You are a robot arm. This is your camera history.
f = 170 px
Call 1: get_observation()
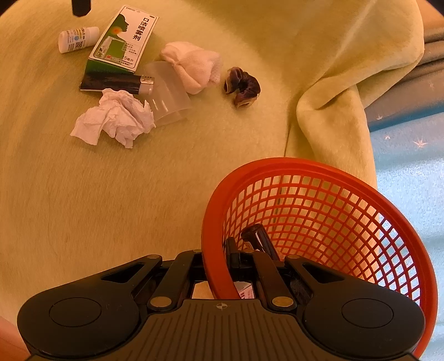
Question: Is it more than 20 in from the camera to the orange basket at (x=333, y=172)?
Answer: no

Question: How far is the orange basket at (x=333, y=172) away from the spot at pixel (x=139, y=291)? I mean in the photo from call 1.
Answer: 7.9 in

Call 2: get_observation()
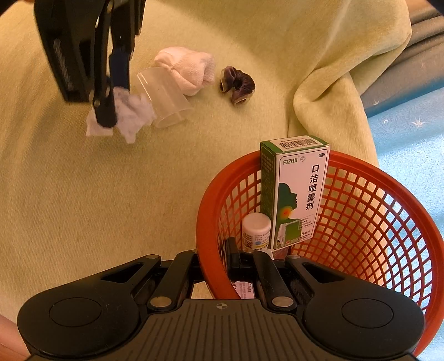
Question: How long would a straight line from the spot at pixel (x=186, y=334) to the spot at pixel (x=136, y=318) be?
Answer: 0.7 in

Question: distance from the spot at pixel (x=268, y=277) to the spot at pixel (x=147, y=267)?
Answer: 2.2 in

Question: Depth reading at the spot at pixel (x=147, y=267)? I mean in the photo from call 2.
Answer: 3.0 in

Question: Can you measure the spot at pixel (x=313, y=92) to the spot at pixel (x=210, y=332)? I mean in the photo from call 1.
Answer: 17.6 in

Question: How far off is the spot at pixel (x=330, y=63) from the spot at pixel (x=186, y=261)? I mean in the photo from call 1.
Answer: 19.4 in

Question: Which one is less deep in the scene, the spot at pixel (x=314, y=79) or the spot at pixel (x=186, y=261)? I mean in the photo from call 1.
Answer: the spot at pixel (x=186, y=261)

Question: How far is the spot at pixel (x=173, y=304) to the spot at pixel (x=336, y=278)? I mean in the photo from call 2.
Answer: 2.8 in

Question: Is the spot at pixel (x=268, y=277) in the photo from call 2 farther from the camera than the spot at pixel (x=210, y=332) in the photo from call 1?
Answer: yes

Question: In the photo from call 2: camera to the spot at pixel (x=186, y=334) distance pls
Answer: 1.6 in

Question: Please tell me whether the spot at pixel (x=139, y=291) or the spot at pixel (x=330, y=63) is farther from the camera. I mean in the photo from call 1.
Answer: the spot at pixel (x=330, y=63)

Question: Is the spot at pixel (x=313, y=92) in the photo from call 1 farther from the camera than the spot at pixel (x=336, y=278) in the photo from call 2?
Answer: yes

